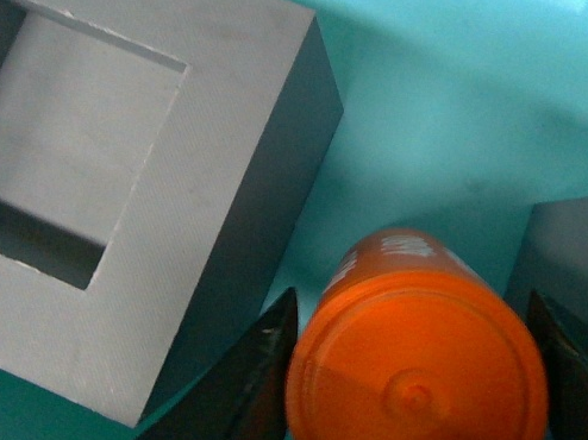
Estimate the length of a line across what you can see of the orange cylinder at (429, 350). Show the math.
Real span ≈ 4.1 cm
Opposite edges: (294, 350), (538, 350)
Apparent span = 538 − 294 = 244 px
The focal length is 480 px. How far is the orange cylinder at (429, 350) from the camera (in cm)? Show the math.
Distance from the camera = focal length × real span ÷ apparent span = 480 × 4.1 ÷ 244 = 8.1 cm
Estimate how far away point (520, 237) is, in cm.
16.9
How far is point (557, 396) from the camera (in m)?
0.09
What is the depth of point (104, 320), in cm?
9.1
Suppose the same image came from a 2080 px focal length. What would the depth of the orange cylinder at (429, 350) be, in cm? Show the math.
Distance from the camera = focal length × real span ÷ apparent span = 2080 × 4.1 ÷ 244 = 35.0 cm
